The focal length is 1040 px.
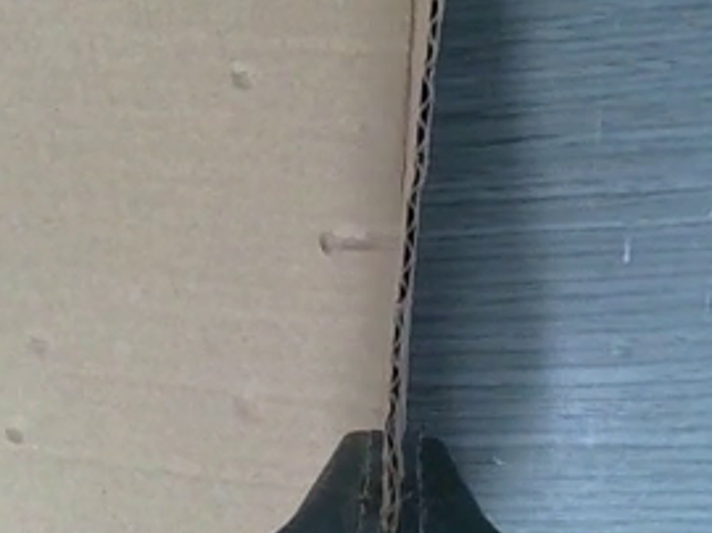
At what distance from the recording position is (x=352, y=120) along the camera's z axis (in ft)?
0.633

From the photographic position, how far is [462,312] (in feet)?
0.686

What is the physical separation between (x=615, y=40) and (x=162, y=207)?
92 millimetres

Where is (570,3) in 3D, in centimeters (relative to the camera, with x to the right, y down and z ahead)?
(3.9, -4.7, 18.9)

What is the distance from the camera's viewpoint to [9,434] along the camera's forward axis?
0.231m

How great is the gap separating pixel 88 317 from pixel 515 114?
0.317ft

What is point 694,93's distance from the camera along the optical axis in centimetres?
18.7

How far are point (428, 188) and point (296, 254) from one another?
2.9cm

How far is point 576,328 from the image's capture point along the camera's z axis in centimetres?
20.4

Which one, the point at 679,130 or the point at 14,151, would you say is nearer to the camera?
the point at 679,130

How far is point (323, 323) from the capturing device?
0.671 ft

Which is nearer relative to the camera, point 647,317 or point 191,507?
point 647,317

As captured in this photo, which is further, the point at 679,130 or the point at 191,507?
the point at 191,507

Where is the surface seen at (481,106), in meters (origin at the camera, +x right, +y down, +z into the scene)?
(0.024, -0.030, 0.197)

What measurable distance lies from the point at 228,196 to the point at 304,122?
0.070 feet

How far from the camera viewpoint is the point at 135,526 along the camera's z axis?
0.752 ft

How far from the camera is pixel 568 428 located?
0.689 ft

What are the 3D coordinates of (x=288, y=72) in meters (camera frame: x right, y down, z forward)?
(-0.012, -0.035, 0.193)

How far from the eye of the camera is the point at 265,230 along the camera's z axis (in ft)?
0.664

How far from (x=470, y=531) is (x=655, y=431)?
0.376 feet

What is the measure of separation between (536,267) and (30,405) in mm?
113
